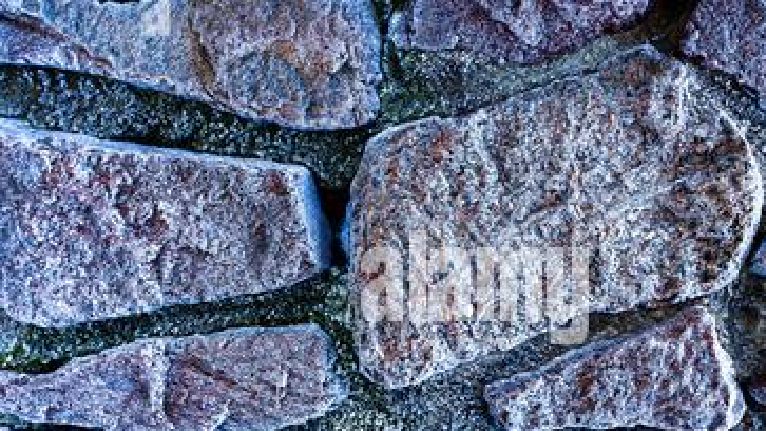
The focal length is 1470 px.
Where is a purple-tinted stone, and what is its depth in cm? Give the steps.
Position in the image: (629, 383)
Opposite edges: (488, 404), (733, 368)
Size in the image = √((733 − 488)² + (404 − 368)²) = 248 px
True size ≈ 22.8 cm
Depth = focal length × true size ÷ size in the image = 1470 × 22.8 ÷ 248 = 135.1 cm
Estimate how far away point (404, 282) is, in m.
1.32
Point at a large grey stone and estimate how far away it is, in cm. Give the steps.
Position in the image: (543, 216)
Opposite edges: (353, 288), (745, 144)
Size in the image = √((745 − 353)² + (288 − 144)²) = 418 px
True size ≈ 37.5 cm
Depth = focal length × true size ÷ size in the image = 1470 × 37.5 ÷ 418 = 131.9 cm
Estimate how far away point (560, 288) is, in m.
1.33
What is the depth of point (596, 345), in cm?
135.6
